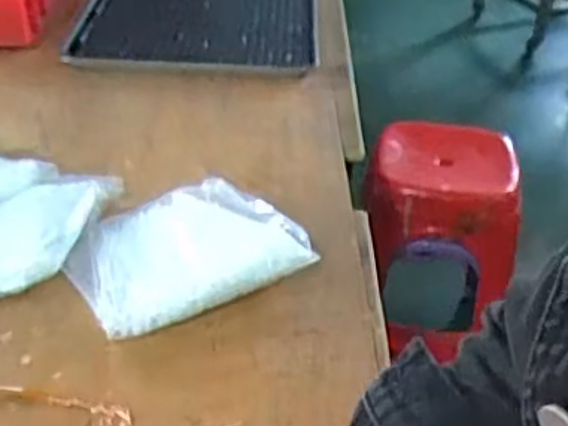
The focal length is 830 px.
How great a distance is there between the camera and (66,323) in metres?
0.813

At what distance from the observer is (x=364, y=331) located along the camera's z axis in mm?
819

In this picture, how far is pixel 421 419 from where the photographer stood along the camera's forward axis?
33.9 cm

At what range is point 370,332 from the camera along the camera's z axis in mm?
818

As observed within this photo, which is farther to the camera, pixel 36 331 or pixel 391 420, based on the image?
pixel 36 331

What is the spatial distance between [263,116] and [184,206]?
9.83 inches

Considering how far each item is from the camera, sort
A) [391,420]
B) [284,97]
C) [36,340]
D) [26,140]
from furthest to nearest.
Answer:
[284,97] → [26,140] → [36,340] → [391,420]

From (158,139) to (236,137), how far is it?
0.100m

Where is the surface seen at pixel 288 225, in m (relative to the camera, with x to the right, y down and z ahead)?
(0.005, 0.014, 0.898)

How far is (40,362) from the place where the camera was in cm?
76.9

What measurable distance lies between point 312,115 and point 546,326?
3.156 ft

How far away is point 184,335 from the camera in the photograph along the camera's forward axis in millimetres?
794

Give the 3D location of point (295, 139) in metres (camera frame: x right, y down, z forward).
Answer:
(0.016, -0.098, 1.118)

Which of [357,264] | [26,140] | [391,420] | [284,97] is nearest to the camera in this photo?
[391,420]

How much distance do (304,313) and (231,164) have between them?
11.08 inches

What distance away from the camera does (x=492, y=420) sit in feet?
1.069

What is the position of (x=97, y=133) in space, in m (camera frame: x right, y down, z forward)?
(-0.239, -0.102, 1.086)

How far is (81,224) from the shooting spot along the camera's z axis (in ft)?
2.846

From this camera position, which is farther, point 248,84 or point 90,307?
point 248,84

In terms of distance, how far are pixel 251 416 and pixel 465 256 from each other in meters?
0.932

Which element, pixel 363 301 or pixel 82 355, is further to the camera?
pixel 363 301

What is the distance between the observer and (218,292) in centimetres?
82.9

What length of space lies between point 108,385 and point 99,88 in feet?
1.890
